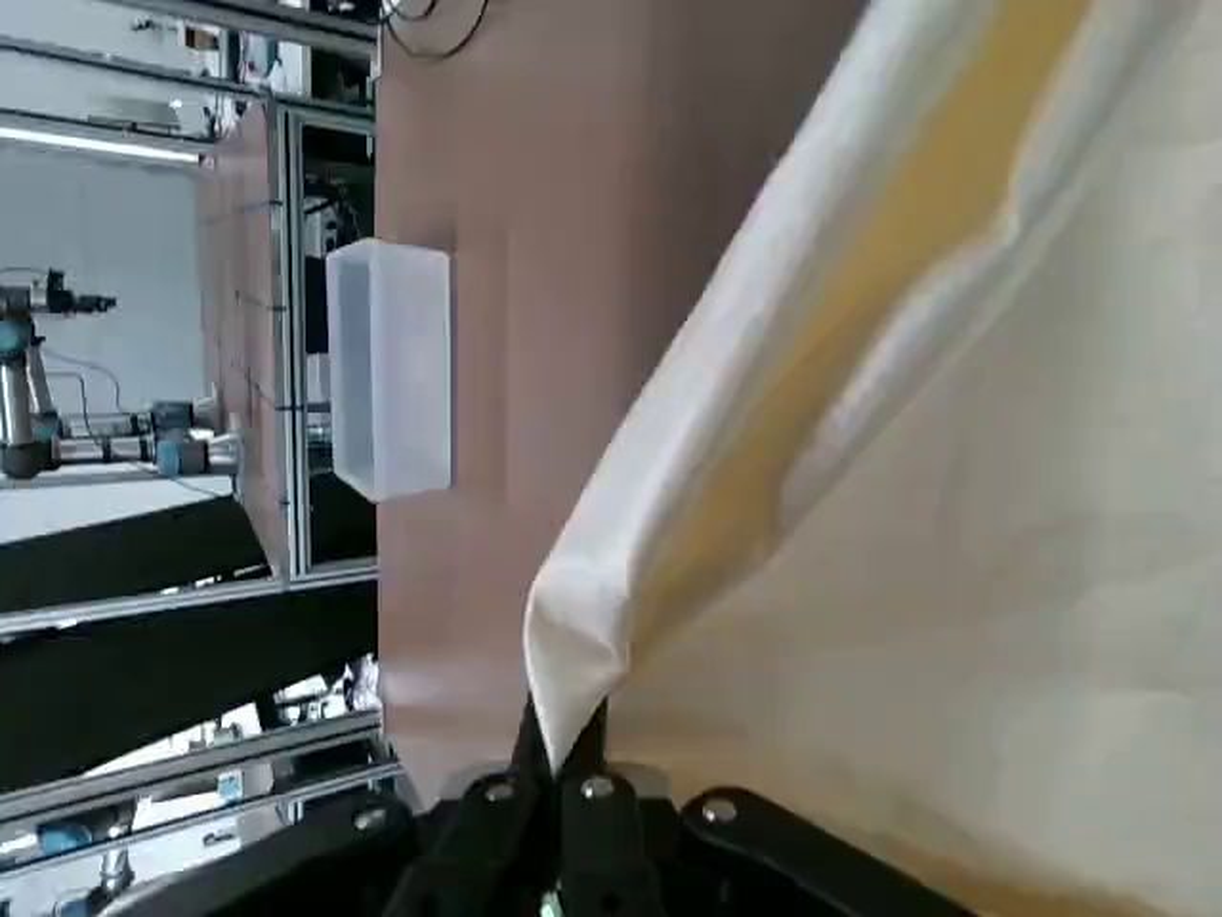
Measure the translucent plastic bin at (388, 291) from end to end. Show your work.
True size ≈ 30.2 cm
Edge pixels: (388, 243), (388, 497)
Size in pixels = 497 - 243 = 254 px
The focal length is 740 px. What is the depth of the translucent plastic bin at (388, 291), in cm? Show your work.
Distance = focal length × true size / size in pixels = 740 × 30.2 / 254 = 88.0 cm
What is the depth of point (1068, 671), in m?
0.216
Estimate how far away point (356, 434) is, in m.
1.008
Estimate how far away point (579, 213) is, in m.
0.642
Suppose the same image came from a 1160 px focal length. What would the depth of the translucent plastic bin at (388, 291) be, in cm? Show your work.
Distance = focal length × true size / size in pixels = 1160 × 30.2 / 254 = 137.9 cm
